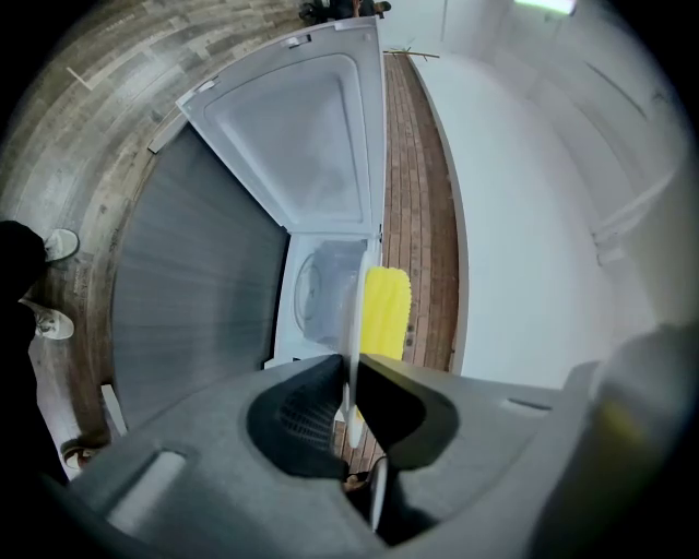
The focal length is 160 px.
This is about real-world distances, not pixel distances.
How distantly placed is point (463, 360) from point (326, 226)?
2.558ft

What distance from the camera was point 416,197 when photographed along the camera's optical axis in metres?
0.894

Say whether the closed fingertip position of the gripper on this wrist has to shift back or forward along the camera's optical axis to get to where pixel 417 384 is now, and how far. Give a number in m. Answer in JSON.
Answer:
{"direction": "back", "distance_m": 0.047}

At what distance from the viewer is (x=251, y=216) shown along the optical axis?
289mm

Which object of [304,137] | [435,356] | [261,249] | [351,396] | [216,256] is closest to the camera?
[351,396]

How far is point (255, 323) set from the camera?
0.325 meters

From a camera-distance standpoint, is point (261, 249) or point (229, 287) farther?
point (261, 249)

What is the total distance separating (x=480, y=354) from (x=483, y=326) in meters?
0.126

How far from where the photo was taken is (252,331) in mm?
319

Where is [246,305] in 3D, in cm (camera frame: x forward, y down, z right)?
(30.1, 5.7, -21.0)

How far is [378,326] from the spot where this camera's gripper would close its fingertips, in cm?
3.4

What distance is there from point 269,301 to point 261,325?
59mm

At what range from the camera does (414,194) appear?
899 millimetres

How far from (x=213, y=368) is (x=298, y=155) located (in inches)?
14.49

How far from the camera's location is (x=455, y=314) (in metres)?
0.752

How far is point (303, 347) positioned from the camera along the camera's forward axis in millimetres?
376

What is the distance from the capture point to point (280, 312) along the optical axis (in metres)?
0.378

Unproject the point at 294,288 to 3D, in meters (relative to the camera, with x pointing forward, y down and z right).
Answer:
(0.392, 0.028, -0.135)

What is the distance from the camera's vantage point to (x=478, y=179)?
717 millimetres

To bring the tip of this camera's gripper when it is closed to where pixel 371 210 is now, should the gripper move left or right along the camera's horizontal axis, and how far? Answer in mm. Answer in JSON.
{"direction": "right", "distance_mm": 34}

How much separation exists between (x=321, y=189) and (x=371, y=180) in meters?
0.088

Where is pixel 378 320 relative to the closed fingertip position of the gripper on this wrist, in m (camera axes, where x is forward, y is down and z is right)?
(0.027, -0.016, 0.017)

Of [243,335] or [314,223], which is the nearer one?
[243,335]

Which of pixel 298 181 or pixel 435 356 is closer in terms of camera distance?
pixel 298 181

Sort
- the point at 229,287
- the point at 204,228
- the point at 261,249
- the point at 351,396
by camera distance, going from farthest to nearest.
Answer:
the point at 261,249 > the point at 229,287 > the point at 204,228 > the point at 351,396

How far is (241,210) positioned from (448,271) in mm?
905

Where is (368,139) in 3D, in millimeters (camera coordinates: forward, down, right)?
(157, -161, 22)
